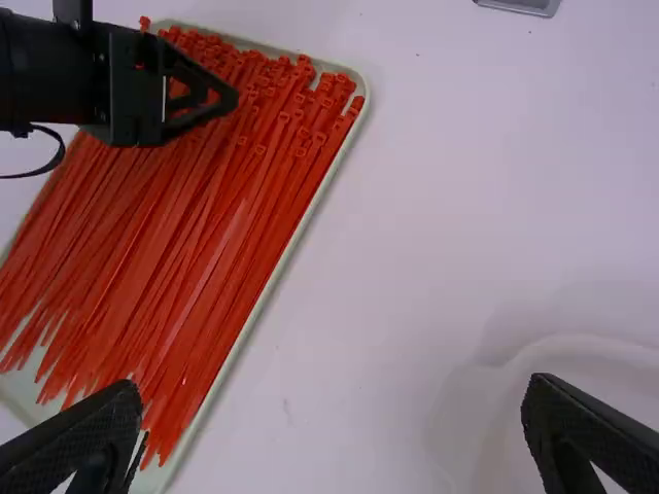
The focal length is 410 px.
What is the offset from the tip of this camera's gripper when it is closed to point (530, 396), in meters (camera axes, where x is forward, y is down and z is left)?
(-0.003, -0.002, -0.045)

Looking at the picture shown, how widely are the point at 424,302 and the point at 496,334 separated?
49 millimetres

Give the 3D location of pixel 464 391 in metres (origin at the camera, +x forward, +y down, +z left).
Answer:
(0.215, 0.075, -0.072)

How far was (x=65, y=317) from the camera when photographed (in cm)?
34.3

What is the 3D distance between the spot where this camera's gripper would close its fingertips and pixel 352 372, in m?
0.186

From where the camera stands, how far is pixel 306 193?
308 millimetres

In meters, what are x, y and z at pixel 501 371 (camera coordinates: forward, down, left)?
(0.212, 0.063, -0.090)

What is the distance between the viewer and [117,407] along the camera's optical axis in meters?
0.086

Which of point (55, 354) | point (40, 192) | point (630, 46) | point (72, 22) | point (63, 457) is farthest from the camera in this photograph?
point (40, 192)

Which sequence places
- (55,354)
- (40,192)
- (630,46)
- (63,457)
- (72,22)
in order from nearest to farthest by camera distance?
(63,457), (72,22), (630,46), (55,354), (40,192)

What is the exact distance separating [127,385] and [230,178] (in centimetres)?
25.6

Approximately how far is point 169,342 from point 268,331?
7.9cm

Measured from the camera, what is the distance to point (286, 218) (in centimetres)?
30.7

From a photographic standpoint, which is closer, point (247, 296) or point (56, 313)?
point (247, 296)

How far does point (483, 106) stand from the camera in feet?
0.985

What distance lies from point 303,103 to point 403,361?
21.3 cm

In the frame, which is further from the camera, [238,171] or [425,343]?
[238,171]

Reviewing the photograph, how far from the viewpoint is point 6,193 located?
0.405 metres

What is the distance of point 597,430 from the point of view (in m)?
0.069

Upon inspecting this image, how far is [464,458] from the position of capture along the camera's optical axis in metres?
0.206

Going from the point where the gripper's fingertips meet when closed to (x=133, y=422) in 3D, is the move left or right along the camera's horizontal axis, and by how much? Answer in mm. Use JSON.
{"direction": "left", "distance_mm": 46}

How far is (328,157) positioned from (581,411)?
261mm

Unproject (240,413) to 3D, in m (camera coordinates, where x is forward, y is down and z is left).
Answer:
(0.287, 0.115, 0.065)

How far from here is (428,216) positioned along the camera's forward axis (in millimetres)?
289

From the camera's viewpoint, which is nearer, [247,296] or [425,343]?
[425,343]

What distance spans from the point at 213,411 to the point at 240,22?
35.2 cm

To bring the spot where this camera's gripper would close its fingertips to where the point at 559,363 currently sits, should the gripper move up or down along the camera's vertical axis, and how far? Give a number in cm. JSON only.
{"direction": "down", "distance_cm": 2.7}
